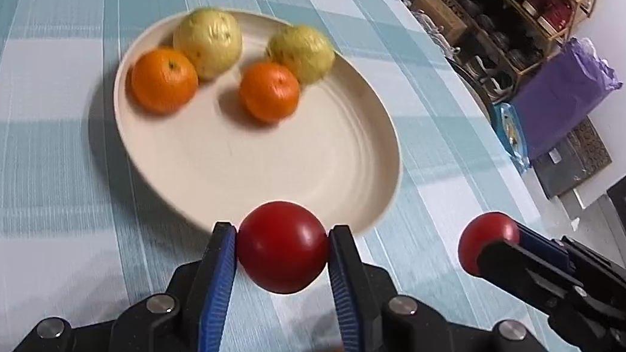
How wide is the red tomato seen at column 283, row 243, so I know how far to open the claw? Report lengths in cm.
3.1 cm.

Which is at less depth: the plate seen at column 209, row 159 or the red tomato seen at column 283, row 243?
The red tomato.

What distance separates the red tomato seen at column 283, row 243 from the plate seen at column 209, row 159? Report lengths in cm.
11.4 cm.

